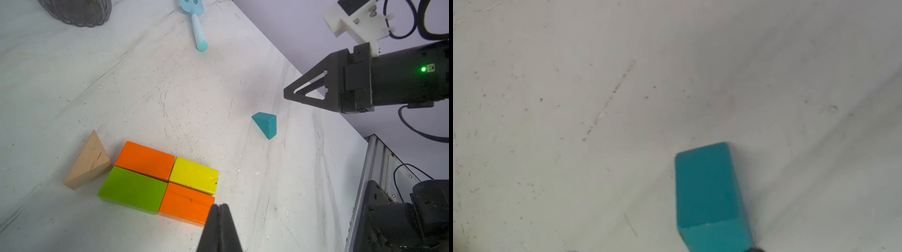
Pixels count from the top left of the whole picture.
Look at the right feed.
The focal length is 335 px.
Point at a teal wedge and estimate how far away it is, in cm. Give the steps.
Location: (709, 200)
Opposite edges: (676, 218), (743, 202)
Span in the image = sqrt((743 - 676)^2 + (218 - 202)^2) = 69 px
Real span: about 3.2 cm
Distance from the camera = focal length * real span / span in the image = 335 * 3.2 / 69 = 15.5 cm
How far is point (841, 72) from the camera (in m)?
0.167
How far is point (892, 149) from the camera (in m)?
0.158
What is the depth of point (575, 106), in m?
0.205
